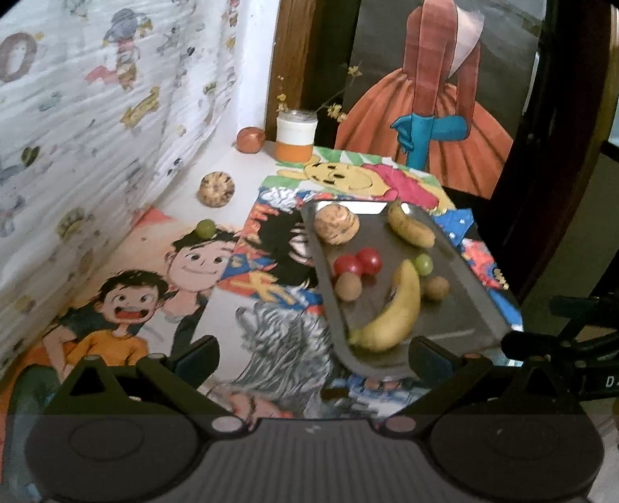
- how far point 490,60 from point 346,387
In millimetres, please.
= 999
- Do you think point 483,278 or point 90,222 is closer to the camera?
= point 90,222
- Please verify whether the lens is less than 100mm from point 156,57. Reply YES or NO.
= NO.
- Estimate how far point 335,196 lies from point 90,222 in the physical scene. In millimetres, please.
= 368
- How far is point 490,60 from me, looking through this camera (millimetres)?
= 657
- Estimate the camera's range to point 346,387. In millimetres, please.
= 215
- From where this photo was taken, how far away is point 364,56 (millimetres)?
= 723
- How far does point 364,56 sit from point 483,278 (millimetres)?
= 712
